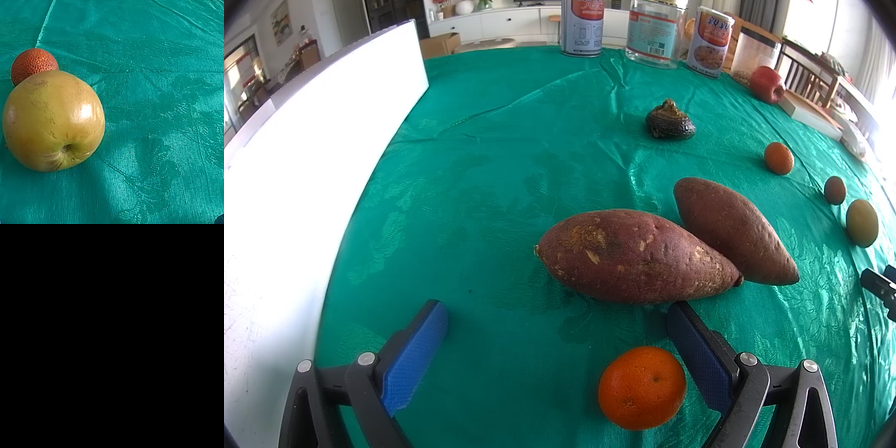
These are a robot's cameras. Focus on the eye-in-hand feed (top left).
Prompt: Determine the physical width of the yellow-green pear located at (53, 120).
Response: 4.7 cm

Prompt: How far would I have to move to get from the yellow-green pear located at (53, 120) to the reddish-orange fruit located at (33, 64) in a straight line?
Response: 6.0 cm

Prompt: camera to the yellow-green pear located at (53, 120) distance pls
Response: 10.0 cm

